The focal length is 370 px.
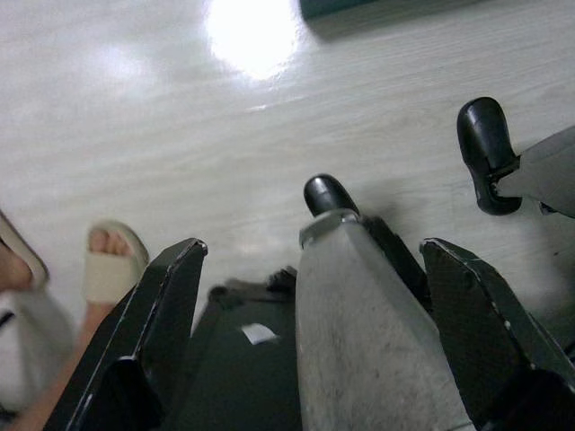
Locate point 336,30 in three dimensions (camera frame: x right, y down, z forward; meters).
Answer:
(0.074, -0.289, 0.581)

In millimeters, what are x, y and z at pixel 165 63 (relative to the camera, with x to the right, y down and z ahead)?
(-207, -251, 612)

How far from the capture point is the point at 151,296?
7.8cm

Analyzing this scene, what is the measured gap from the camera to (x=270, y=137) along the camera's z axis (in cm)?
62.9

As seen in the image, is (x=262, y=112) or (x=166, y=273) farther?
(x=262, y=112)

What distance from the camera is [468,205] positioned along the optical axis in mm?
637

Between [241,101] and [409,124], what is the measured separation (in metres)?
0.281

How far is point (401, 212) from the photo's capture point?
644mm

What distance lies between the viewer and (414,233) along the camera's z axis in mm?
653

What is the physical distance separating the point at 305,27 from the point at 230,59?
13.2 cm

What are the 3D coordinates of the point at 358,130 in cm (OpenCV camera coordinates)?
(11.4, -13.9, 61.6)

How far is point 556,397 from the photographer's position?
0.063 m

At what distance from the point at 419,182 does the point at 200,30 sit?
0.441 m

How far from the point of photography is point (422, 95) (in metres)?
0.595

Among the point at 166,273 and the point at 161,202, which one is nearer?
the point at 166,273

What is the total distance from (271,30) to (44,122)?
1.416 feet

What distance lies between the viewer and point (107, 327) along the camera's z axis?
7.2 cm

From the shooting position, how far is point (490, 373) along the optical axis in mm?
76

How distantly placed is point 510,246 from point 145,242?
26.12 inches

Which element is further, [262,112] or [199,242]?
[262,112]

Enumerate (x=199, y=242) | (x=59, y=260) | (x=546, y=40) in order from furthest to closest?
(x=59, y=260) → (x=546, y=40) → (x=199, y=242)

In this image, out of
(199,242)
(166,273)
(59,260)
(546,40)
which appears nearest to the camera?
(166,273)

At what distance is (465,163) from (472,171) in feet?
0.053
